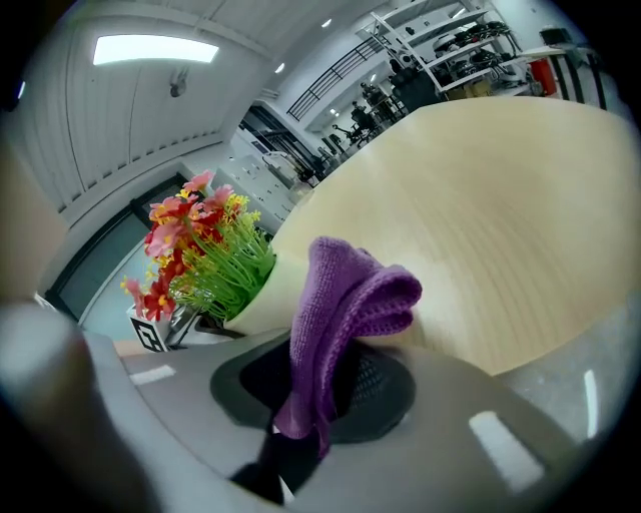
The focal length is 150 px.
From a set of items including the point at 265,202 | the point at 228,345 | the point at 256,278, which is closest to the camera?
the point at 228,345

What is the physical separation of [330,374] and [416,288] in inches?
2.99

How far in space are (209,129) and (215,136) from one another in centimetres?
23.3

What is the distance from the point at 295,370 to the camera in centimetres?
7.8

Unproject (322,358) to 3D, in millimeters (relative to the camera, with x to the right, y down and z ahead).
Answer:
(3, 61, 79)

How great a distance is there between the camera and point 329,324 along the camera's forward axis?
0.08 metres

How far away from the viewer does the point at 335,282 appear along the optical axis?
7.9 cm

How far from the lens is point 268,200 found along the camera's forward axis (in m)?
2.26

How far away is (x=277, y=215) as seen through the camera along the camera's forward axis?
2272 mm

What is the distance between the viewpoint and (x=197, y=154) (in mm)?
2015

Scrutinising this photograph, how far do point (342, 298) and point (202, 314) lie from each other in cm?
19.5

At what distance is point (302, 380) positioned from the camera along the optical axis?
0.08 metres

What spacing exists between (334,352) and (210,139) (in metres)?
3.88

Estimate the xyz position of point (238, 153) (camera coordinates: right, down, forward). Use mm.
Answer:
(-1729, -2223, 2744)

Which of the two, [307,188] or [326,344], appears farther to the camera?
[307,188]

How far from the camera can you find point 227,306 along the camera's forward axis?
133 mm

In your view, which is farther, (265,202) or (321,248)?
(265,202)

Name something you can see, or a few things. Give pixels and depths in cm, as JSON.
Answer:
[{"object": "cloth", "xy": [346, 306], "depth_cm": 8.2}]
